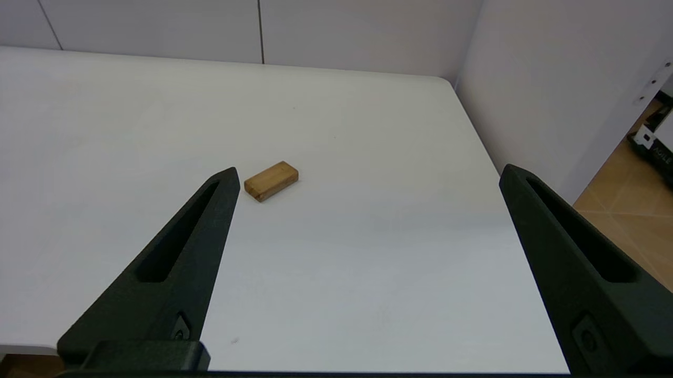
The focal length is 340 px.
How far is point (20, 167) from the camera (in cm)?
40.2
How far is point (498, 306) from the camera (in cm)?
30.0
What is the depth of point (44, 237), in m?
0.325
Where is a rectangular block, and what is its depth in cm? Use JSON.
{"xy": [276, 177], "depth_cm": 39.6}
